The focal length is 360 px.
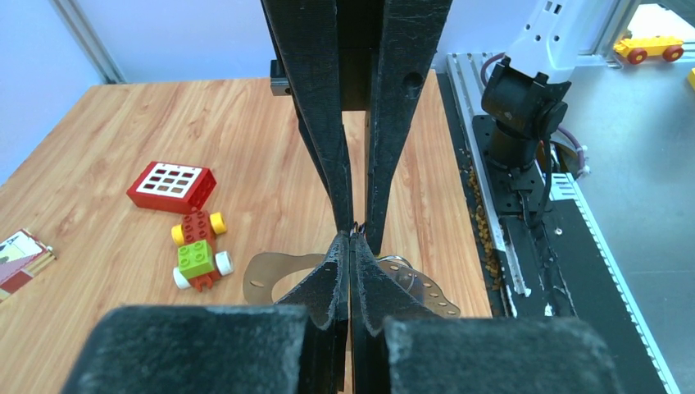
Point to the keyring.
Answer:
(274, 275)

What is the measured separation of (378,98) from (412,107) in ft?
0.04

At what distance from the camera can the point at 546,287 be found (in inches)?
15.32

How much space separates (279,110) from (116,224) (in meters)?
0.31

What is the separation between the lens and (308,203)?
488mm

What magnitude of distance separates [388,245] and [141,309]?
1.343 feet

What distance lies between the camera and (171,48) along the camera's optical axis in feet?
2.39

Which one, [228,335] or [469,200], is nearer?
[228,335]

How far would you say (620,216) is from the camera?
44.2 cm

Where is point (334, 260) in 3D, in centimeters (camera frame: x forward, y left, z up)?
(11.1, 0.6, -1.9)

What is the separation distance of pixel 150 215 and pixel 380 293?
1.627 feet

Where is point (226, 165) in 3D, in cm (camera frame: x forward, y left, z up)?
(54.7, 19.7, 5.4)

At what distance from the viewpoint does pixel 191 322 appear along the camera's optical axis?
3.3 centimetres

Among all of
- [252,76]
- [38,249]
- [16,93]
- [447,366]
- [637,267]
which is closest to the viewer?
[447,366]

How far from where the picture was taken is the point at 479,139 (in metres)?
0.54

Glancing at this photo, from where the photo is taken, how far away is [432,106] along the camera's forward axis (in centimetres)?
61.3

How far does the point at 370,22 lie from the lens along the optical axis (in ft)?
0.40

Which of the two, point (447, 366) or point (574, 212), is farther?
point (574, 212)
